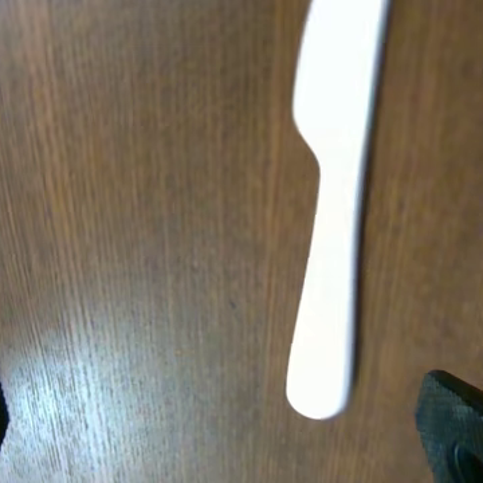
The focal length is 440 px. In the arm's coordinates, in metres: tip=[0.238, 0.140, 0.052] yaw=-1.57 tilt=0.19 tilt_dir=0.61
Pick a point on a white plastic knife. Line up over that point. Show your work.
White plastic knife: at (345, 22)
Going straight down, the gripper lands at: (231, 284)
Gap right in the picture ≈ 0.030 m
Gap up in the picture ≈ 0.085 m
Picture right, in the arm's axes = (cos(yaw), sin(yaw)) = (cos(-1.57), sin(-1.57)) = (0.001, -1.000)
Picture up, in the arm's axes = (-sin(yaw), cos(yaw)) = (1.000, 0.001)
Move = gap right × picture right + gap up × picture up = 0.030 × (0.001, -1.000) + 0.085 × (1.000, 0.001) = (0.085, -0.030) m
Target = tip + move = (0.238, 0.140) + (0.085, -0.030) = (0.323, 0.110) m
Length of the move = √(0.085² + (-0.030)²) = 0.090 m
Already lined up (within 0.02 m)? 0.090 ≥ 0.02, so no
